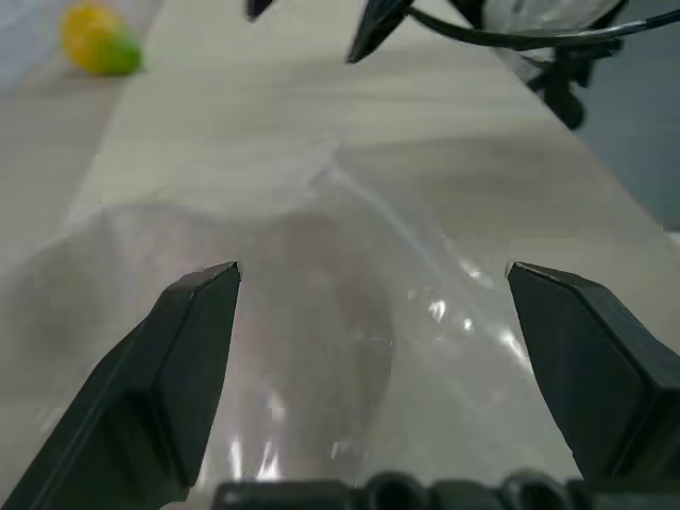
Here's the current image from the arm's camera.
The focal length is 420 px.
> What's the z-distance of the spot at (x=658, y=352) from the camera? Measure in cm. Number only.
6.3
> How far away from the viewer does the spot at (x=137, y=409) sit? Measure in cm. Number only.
6.0
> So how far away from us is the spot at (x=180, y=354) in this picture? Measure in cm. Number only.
6.6
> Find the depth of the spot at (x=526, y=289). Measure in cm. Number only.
9.4
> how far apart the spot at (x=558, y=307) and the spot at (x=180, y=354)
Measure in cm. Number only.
6.9
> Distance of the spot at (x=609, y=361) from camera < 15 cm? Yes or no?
Yes
